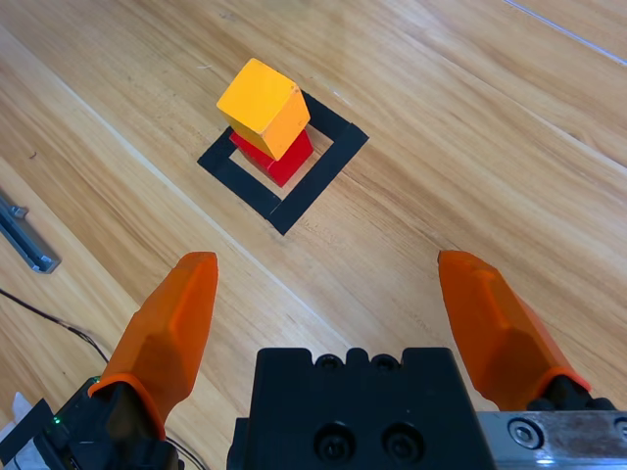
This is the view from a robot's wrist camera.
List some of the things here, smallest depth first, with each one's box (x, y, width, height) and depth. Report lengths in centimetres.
1. yellow cube: [217, 59, 93, 102]; 23.1 cm
2. red cube: [230, 129, 84, 58]; 28.8 cm
3. black tape square: [198, 92, 170, 143]; 30.4 cm
4. gray metal bracket: [0, 189, 60, 84]; 32.2 cm

